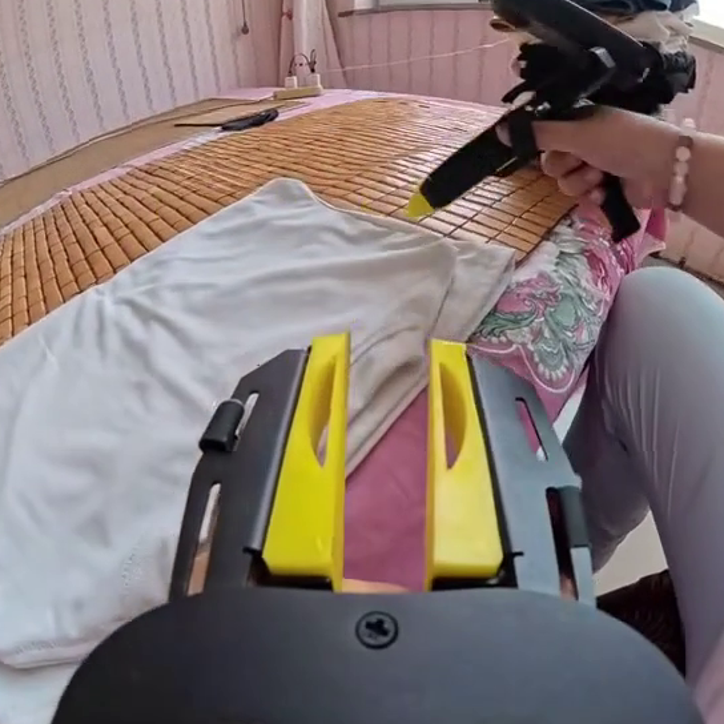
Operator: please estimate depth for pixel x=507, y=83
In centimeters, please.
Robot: ~135.9 centimeters
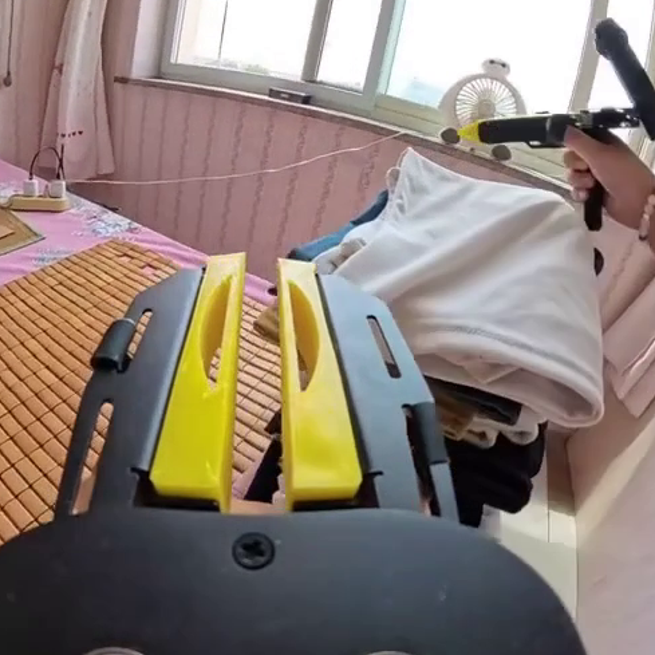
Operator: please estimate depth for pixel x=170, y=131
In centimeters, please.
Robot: ~148.6 centimeters
